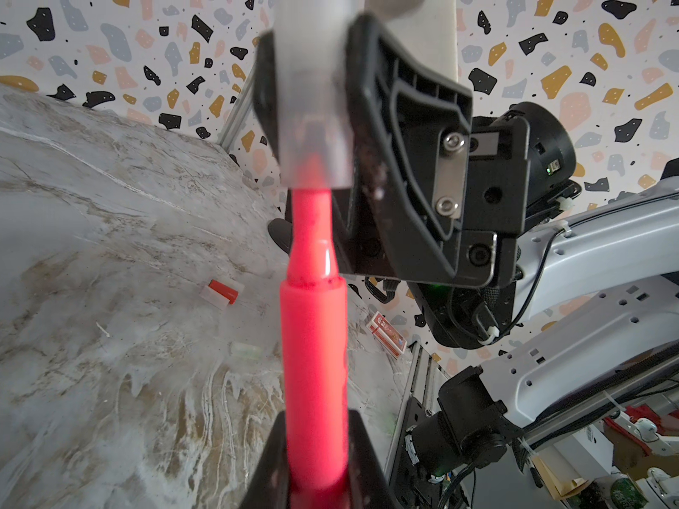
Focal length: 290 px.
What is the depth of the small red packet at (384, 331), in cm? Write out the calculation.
Real size ≈ 9.6 cm
Endpoints: (369, 315), (402, 352)
Size in the image = √((402 − 369)² + (352 − 315)²) = 50 px
Distance from the camera = focal length × real size ÷ size in the image = 290 × 9.6 ÷ 50 = 55.7 cm
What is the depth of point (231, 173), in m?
0.693
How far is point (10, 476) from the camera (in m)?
0.171
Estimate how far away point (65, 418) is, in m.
0.205
